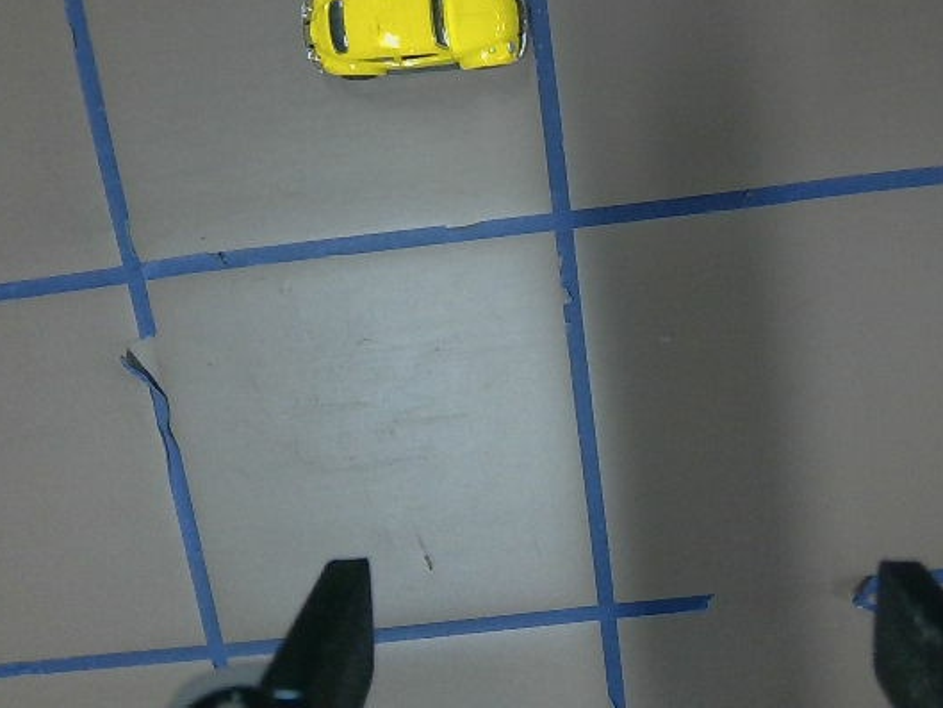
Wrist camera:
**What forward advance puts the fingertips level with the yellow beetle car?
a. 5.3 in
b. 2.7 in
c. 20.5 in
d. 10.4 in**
d

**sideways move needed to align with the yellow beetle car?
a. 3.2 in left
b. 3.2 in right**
a

